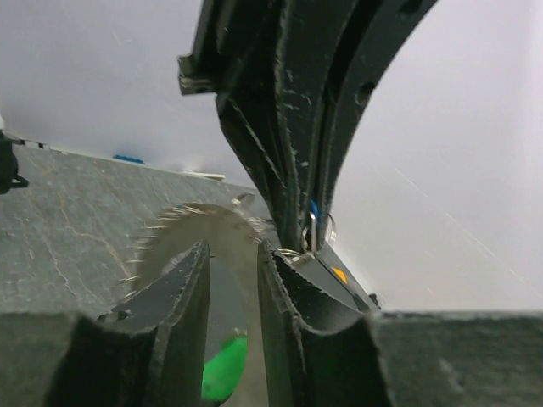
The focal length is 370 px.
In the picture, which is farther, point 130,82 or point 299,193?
point 130,82

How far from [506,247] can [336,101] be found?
2.255 ft

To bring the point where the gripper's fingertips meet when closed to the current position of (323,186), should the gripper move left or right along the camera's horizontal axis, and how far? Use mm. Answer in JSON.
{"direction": "right", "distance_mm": 37}

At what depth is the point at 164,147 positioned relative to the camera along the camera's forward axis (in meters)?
0.821

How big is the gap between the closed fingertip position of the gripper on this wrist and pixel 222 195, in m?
0.684

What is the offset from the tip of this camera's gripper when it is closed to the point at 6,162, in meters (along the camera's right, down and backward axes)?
(-0.251, -0.059, -0.195)

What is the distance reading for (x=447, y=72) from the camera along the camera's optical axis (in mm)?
798

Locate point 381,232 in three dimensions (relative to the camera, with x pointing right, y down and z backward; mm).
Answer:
(247, 67, -862)

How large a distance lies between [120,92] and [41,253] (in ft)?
1.224

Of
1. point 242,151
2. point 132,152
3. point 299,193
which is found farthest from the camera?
point 132,152

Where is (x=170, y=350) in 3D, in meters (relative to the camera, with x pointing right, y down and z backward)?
(-0.017, 0.025, -0.062)

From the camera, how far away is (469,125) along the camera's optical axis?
2.481ft

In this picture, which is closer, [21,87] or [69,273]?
[69,273]

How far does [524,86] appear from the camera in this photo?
27.54 inches

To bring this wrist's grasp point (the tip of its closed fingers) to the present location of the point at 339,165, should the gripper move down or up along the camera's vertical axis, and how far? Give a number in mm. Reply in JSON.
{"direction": "up", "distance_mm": 33}

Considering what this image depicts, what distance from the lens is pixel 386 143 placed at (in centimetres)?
87.9

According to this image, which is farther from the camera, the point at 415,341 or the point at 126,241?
the point at 126,241

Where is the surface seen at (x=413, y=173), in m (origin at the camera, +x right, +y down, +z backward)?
(0.305, -0.065, -0.825)

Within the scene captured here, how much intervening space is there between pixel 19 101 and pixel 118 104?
0.563 feet

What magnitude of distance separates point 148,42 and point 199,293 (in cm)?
66.8

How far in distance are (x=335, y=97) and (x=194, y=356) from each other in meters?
0.100

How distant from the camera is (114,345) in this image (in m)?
0.041

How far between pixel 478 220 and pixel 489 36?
1.171 ft

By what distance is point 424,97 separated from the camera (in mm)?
826

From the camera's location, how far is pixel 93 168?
0.641 metres

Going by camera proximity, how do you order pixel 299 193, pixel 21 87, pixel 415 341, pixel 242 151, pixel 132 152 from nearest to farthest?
pixel 415 341
pixel 299 193
pixel 242 151
pixel 21 87
pixel 132 152

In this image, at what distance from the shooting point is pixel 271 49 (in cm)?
13.4
